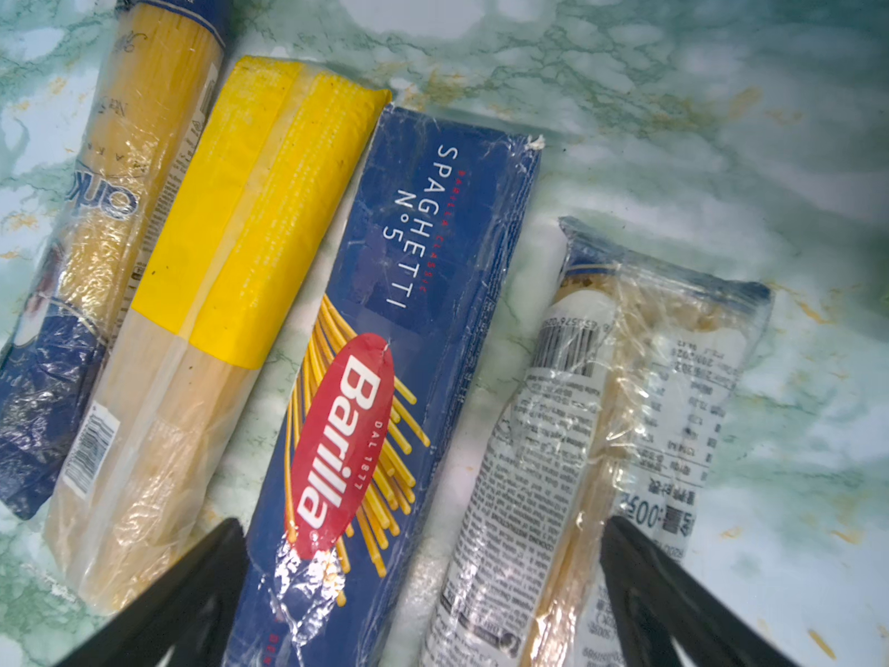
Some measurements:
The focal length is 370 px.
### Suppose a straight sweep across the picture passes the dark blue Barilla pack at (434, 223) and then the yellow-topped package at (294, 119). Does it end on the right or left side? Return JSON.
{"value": "left"}

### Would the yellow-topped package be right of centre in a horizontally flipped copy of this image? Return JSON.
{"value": "yes"}

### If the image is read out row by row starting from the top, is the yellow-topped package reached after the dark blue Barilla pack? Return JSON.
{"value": "no"}

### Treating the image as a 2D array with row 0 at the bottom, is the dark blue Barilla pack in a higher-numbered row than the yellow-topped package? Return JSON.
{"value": "no"}

